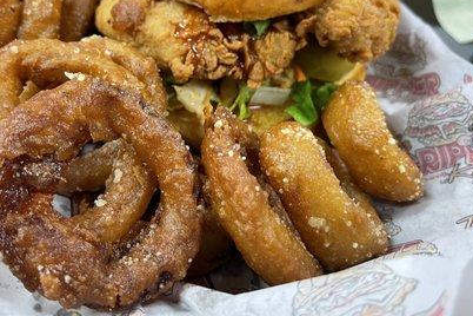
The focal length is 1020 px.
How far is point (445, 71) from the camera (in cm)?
49.8
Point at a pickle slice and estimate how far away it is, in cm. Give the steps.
Position in the image: (324, 64)
Opposite edges: (294, 57), (352, 71)
Size in the image = sqrt((352 - 294)^2 + (71 - 57)^2) = 60 px
Real size ≈ 2.8 cm
Distance from the camera = focal length * real size / size in the image = 1020 * 2.8 / 60 = 47.6 cm
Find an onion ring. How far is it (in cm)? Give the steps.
Position in the image: (74, 237)
Opposite edges: (48, 91), (133, 303)
Size in the image = sqrt((133 - 48)^2 + (303 - 91)^2) = 228 px
Real size ≈ 8.2 cm
Distance from the camera = focal length * real size / size in the image = 1020 * 8.2 / 228 = 36.7 cm
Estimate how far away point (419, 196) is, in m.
0.415
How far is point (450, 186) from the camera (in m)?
0.414
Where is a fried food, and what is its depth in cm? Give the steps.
Position in the image: (231, 43)
Opposite edges: (99, 28), (395, 28)
Size in the image = 395 - 99 = 296 px
Real size ≈ 12.9 cm
Distance from the camera = focal length * real size / size in the image = 1020 * 12.9 / 296 = 44.5 cm
